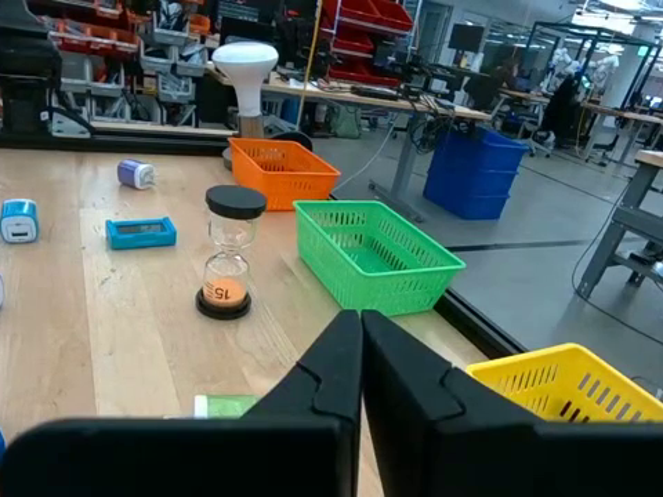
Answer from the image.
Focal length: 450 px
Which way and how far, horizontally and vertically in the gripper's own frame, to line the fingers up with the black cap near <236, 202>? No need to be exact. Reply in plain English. Move the gripper 0.07m left and 0.03m down.
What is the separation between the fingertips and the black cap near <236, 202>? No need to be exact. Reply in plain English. My estimate: 0.24m.
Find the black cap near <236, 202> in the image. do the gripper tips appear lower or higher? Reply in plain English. The gripper tips are lower in the image.
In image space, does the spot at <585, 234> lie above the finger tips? Yes.
